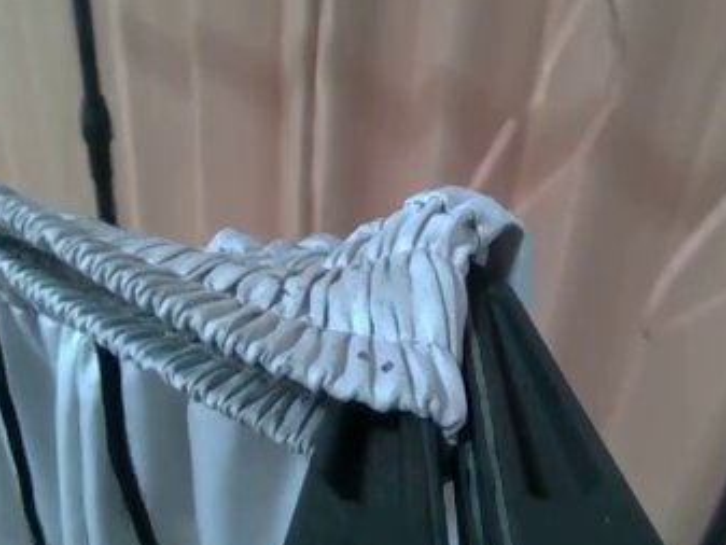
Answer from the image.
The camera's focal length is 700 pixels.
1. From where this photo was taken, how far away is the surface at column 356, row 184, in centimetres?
About 98.0 centimetres
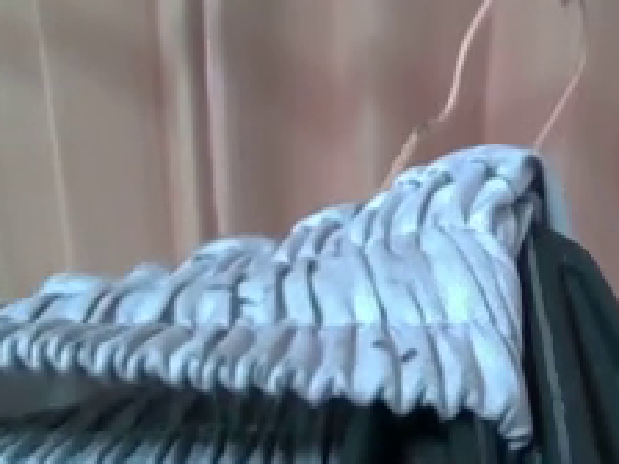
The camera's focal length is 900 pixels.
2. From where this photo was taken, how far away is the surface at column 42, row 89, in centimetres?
About 105.9 centimetres
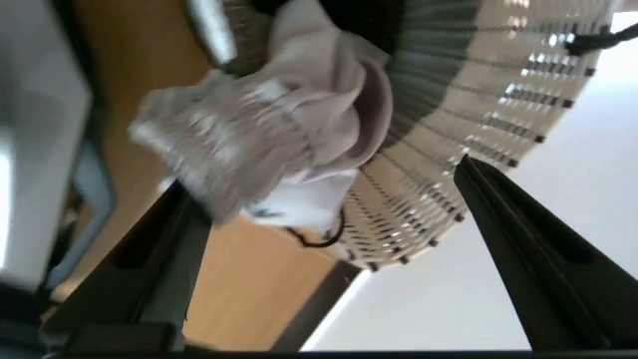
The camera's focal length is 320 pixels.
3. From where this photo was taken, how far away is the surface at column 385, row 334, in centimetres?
About 63.1 centimetres
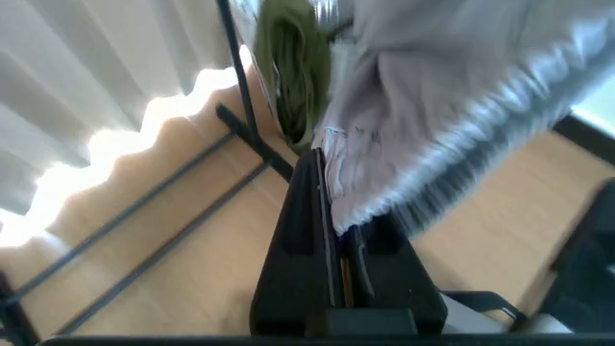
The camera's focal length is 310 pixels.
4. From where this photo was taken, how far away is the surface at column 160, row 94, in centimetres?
About 97.4 centimetres
